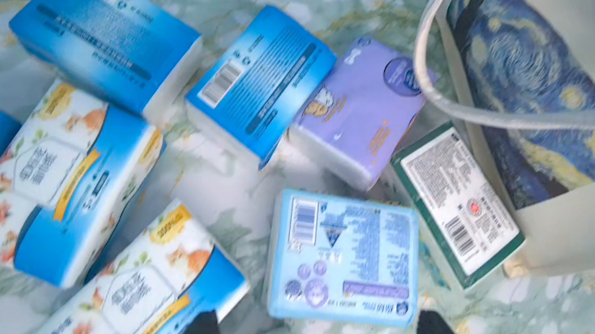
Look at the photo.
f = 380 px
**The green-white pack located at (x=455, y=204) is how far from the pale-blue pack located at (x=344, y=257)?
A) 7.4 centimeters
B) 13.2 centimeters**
B

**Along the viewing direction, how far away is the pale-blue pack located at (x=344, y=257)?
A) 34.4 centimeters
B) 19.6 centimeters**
A

